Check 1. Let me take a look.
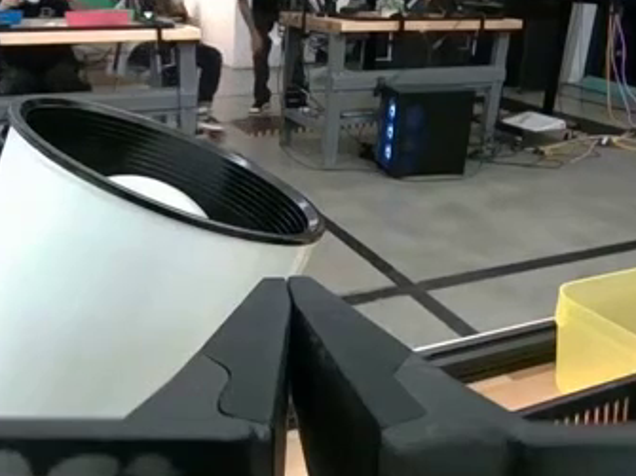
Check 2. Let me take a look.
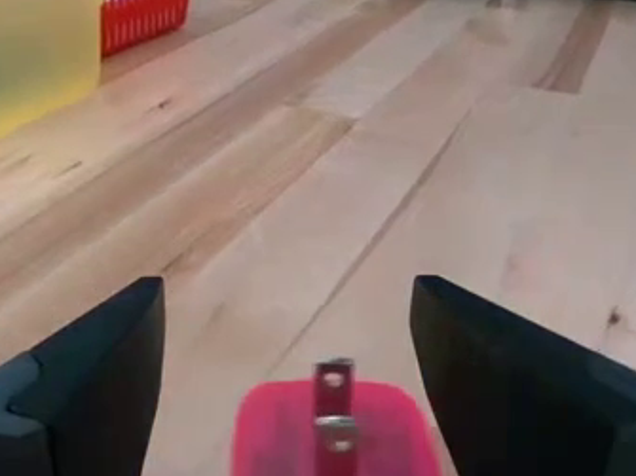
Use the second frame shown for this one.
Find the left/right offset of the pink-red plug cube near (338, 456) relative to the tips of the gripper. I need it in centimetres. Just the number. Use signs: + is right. 0.5
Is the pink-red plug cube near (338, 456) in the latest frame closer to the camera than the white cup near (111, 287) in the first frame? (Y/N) Y
